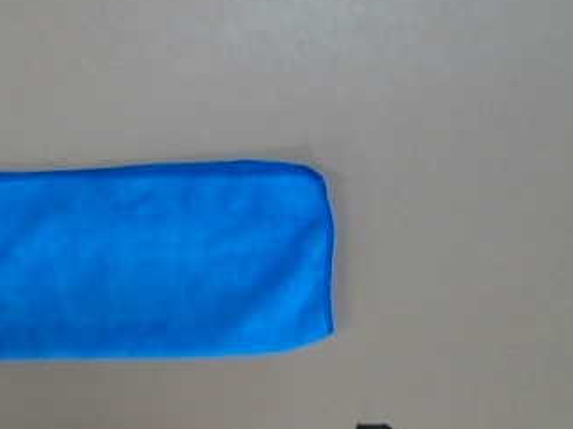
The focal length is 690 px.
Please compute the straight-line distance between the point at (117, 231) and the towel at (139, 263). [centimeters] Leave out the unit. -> 2.9
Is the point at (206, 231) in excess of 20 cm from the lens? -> yes
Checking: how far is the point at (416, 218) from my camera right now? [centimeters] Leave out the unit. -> 53.2
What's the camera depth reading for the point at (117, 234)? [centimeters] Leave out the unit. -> 51.2
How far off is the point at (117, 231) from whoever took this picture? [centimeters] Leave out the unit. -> 51.1
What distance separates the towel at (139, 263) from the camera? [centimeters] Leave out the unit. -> 51.8
